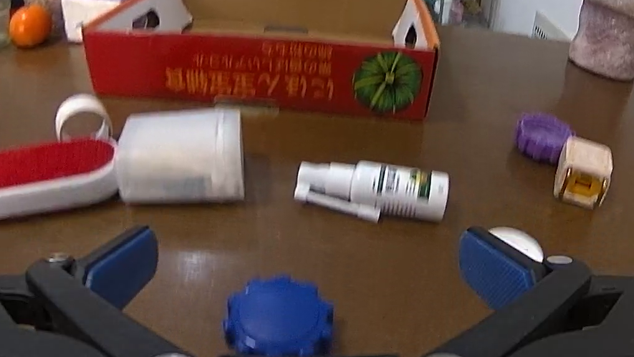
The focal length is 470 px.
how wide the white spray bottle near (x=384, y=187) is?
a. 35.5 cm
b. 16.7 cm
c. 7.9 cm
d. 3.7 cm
d. 3.7 cm
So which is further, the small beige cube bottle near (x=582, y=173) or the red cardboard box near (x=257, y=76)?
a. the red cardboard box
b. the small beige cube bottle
a. the red cardboard box
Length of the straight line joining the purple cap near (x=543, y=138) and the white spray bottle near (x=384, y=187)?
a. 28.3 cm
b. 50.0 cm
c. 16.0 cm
c. 16.0 cm
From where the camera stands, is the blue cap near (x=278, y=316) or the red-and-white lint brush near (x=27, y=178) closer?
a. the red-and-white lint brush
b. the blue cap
b. the blue cap
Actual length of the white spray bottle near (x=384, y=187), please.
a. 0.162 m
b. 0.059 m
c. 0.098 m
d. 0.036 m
c. 0.098 m
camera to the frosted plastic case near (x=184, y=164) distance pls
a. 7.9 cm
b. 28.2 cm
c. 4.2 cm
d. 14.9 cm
b. 28.2 cm
